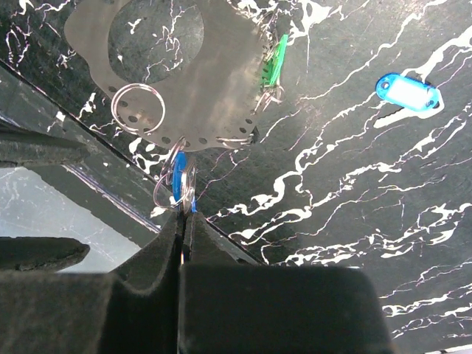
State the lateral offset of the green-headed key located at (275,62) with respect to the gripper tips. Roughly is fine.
right by 7 cm

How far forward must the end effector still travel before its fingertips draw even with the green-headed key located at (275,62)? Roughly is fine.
17 cm

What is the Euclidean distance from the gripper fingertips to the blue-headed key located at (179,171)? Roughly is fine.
3 cm

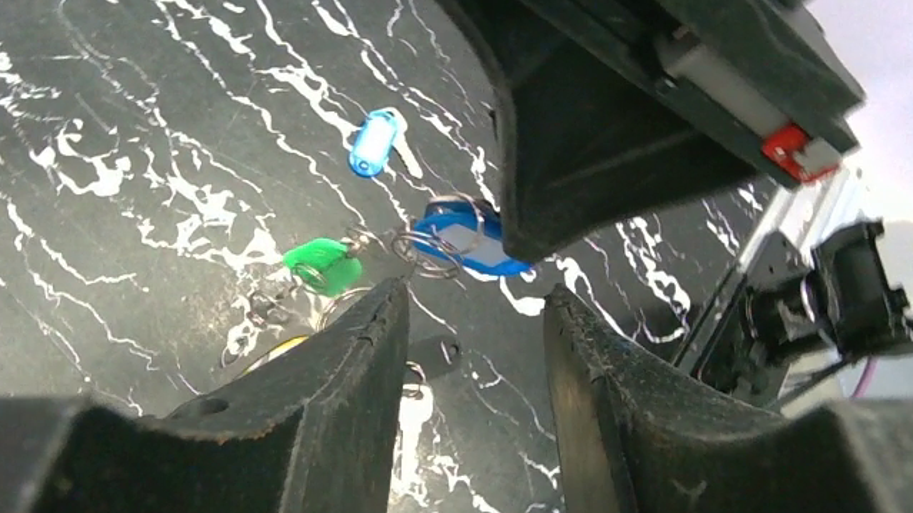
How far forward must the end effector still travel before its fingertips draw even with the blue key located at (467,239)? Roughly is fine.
3 cm

